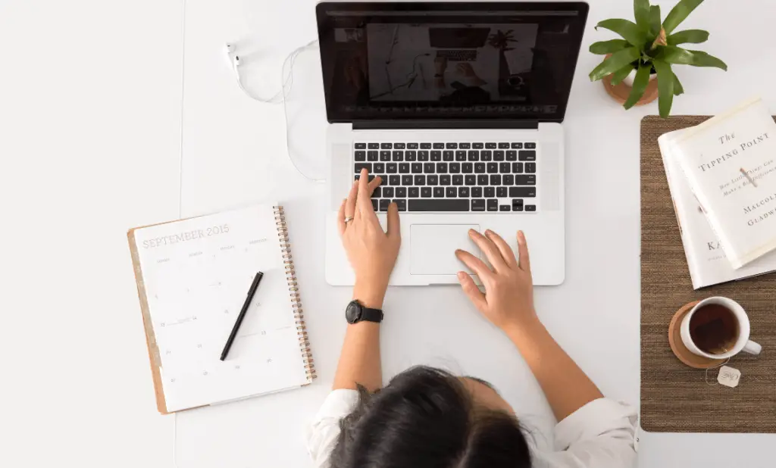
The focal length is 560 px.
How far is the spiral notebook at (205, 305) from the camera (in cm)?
87.8
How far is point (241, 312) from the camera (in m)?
0.87
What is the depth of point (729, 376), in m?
0.83
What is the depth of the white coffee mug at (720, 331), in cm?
77.9
